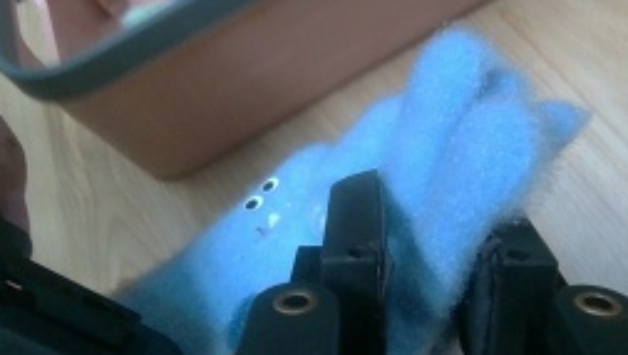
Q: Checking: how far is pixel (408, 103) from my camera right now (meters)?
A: 0.105 m
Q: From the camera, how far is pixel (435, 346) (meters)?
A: 0.088 m
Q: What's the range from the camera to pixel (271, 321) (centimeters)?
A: 6.7 cm
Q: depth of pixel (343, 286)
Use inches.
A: 3.0 in
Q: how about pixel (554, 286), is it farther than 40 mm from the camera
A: yes
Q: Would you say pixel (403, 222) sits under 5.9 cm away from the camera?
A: no
